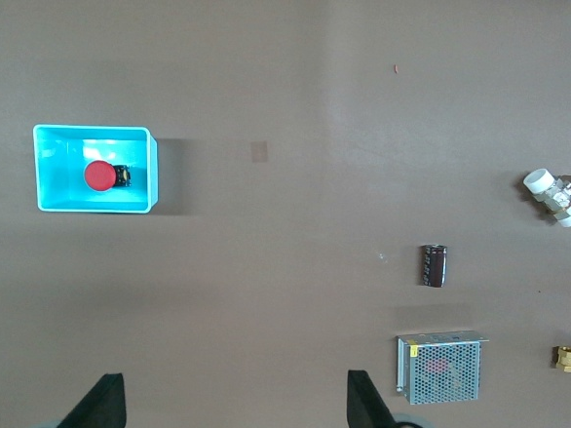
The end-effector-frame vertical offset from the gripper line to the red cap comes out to 11.4 centimeters up.
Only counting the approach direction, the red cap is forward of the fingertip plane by 32.3 centimeters.
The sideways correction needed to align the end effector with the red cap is 19.6 centimeters left.
